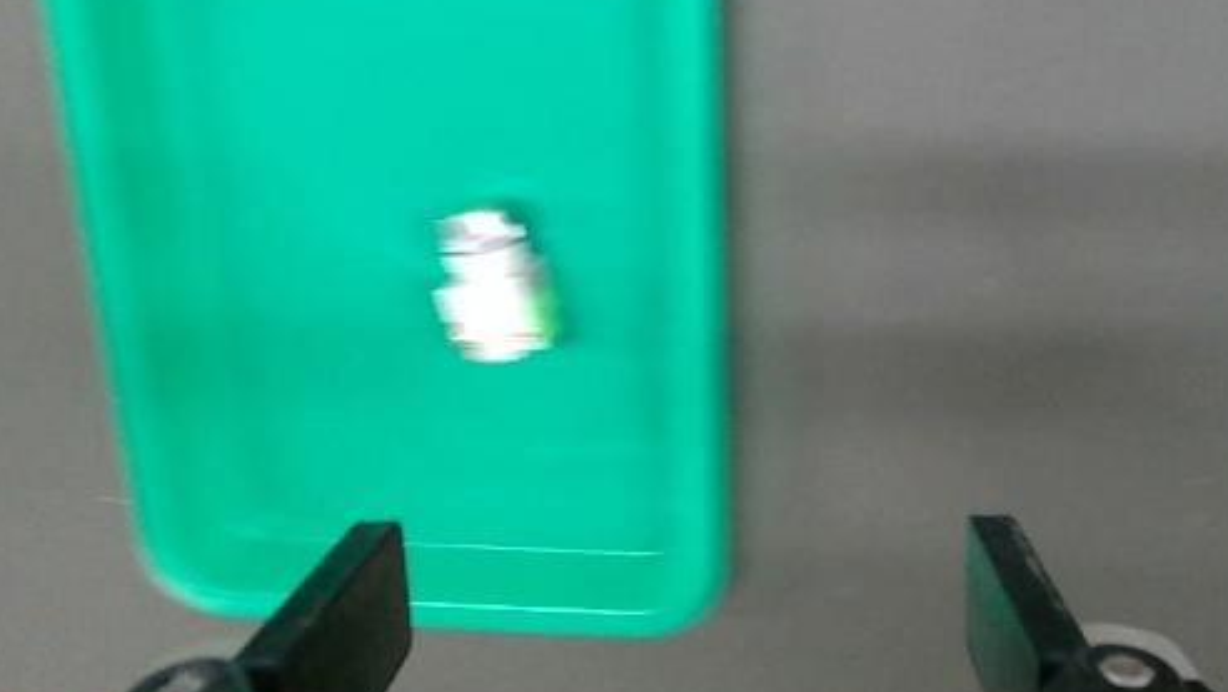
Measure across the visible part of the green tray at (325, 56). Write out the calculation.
Physical span ≈ 26.8 cm
Edge pixels: (88, 247), (722, 241)
Span in pixels = sqrt((722 - 88)^2 + (247 - 241)^2) = 634 px
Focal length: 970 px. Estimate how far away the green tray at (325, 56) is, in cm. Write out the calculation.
Depth = focal length * physical span / span in pixels = 970 * 26.8 / 634 = 41.0 cm
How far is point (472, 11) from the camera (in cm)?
39.6
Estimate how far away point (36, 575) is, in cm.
48.5
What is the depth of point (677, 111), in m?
0.376
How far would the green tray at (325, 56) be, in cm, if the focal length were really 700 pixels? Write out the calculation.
Depth = focal length * physical span / span in pixels = 700 * 26.8 / 634 = 29.6 cm
